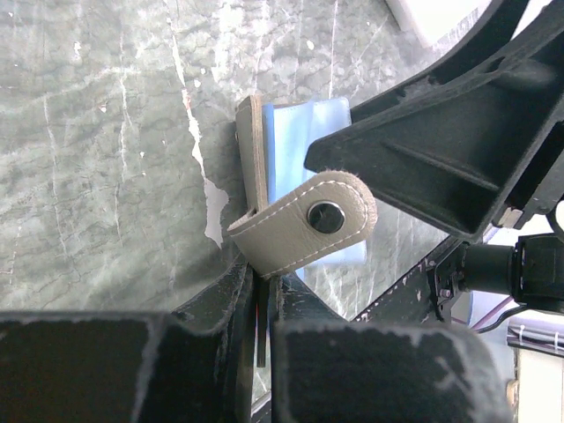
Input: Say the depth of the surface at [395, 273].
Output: about 34.9 cm
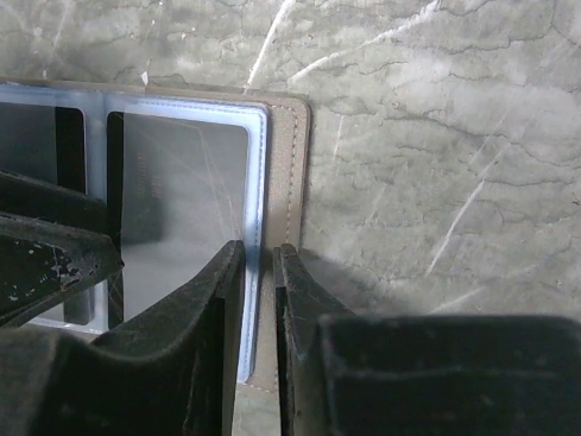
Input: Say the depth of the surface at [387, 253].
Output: about 14.4 cm
